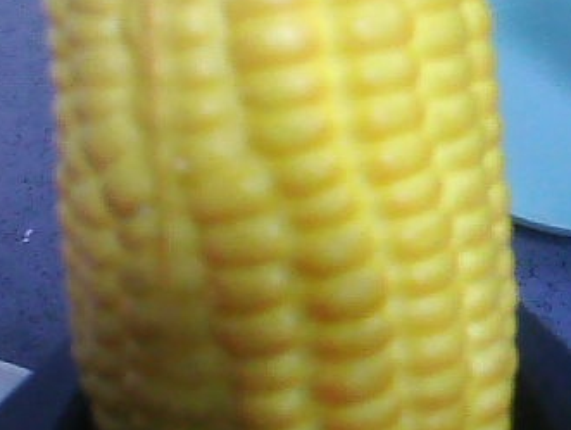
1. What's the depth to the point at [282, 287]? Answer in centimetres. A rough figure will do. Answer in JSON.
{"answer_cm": 9}
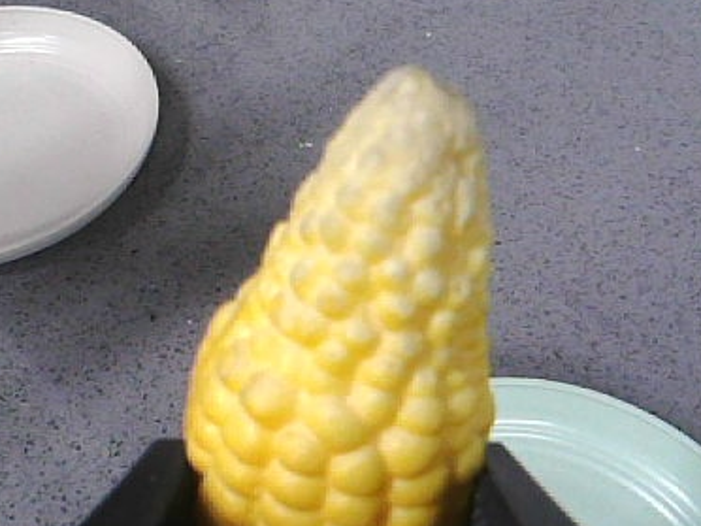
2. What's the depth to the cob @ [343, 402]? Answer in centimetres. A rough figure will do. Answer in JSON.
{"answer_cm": 10}
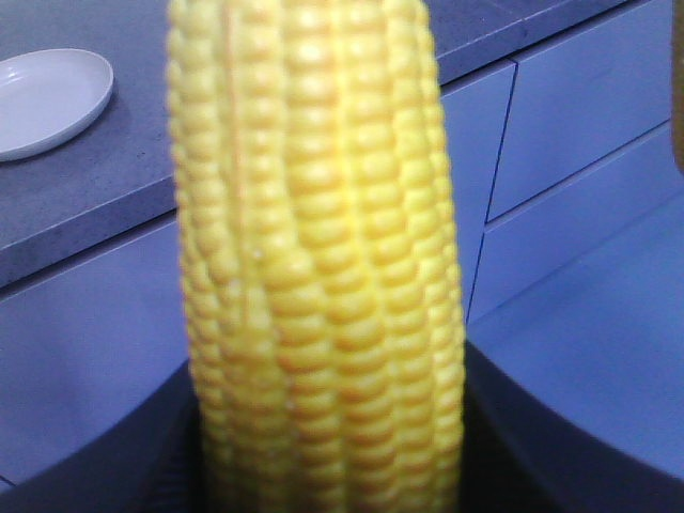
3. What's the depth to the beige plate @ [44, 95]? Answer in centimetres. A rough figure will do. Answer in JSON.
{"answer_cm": 64}
